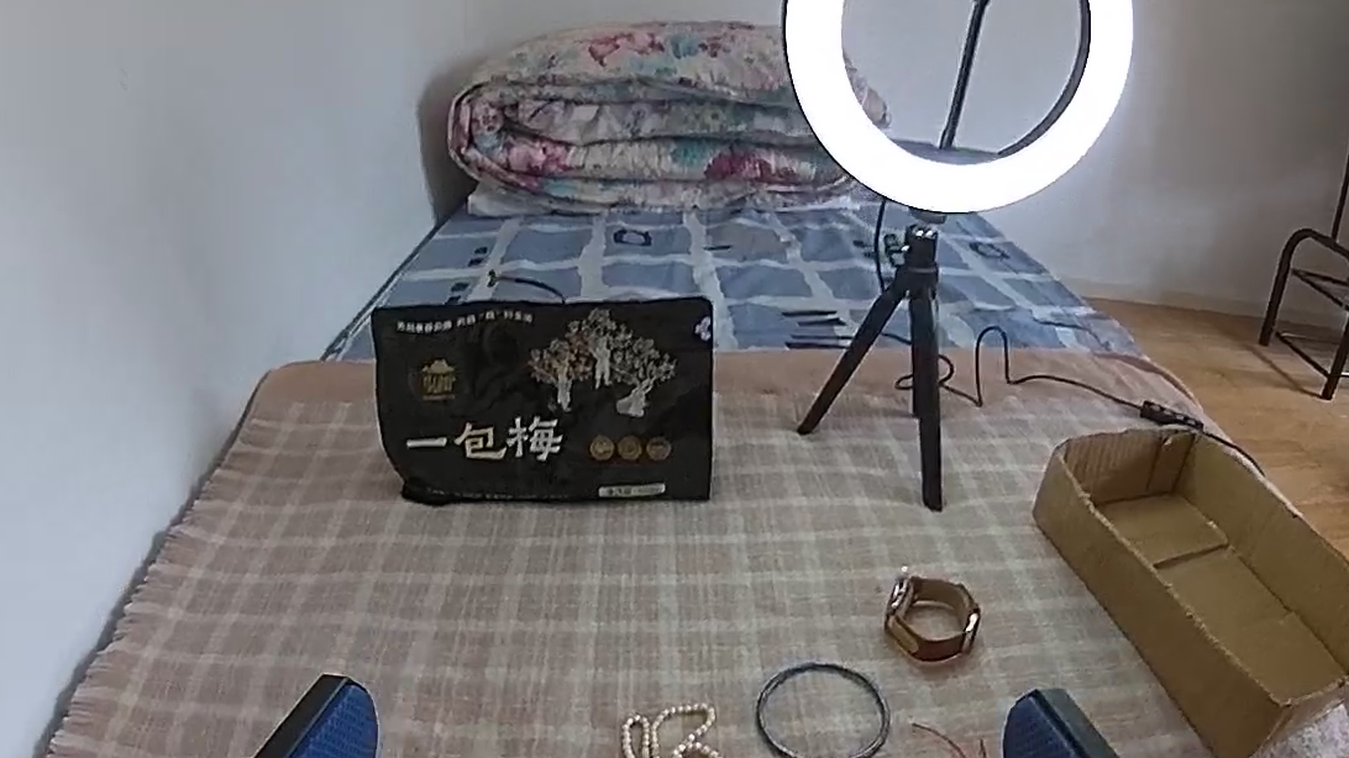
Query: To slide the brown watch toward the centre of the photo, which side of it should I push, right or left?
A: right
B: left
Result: A
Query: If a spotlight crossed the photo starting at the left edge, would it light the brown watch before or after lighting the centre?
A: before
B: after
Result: B
